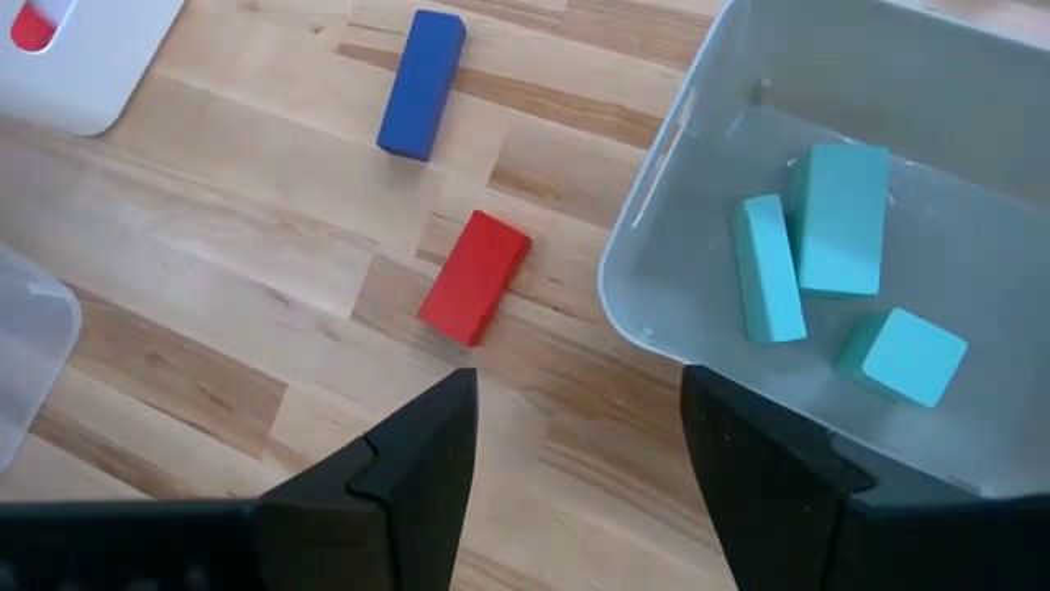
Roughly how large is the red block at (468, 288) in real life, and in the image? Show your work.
True size ≈ 6.0 cm
Opposite edges: (444, 333), (504, 224)
Size in the image = √((504 - 444)² + (333 - 224)²) = 124 px
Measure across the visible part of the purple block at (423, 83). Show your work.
True size ≈ 2.8 cm
Opposite edges: (396, 76), (448, 91)
Size in the image = √((448 - 396)² + (91 - 76)²) = 54 px
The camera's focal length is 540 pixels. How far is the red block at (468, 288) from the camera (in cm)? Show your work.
Distance from the camera = focal length × true size / size in the image = 540 × 6.0 / 124 = 26.1 cm
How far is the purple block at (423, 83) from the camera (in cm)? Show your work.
Distance from the camera = focal length × true size / size in the image = 540 × 2.8 / 54 = 28.0 cm
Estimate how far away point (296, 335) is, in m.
0.286
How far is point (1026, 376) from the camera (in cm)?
22.9
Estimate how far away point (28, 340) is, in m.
0.313
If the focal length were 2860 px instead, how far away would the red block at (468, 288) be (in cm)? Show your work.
Distance from the camera = focal length × true size / size in the image = 2860 × 6.0 / 124 = 138.4 cm
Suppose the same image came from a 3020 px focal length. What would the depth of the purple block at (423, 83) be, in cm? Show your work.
Distance from the camera = focal length × true size / size in the image = 3020 × 2.8 / 54 = 156.6 cm
